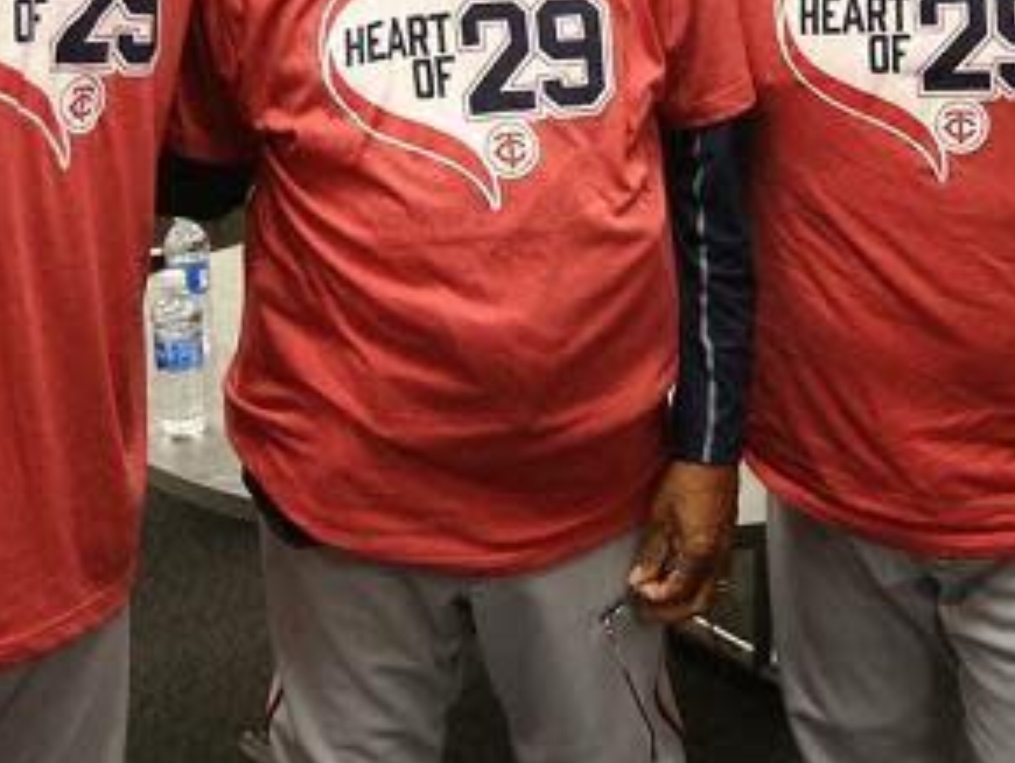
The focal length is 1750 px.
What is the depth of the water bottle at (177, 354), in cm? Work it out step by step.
Endpoints: (178, 267), (183, 441)
Physical size ≈ 25.2 cm
Size in the image = √((183 − 178)² + (441 − 267)²) = 174 px
Distance from the camera = focal length × physical size ÷ size in the image = 1750 × 25.2 ÷ 174 = 253.4 cm
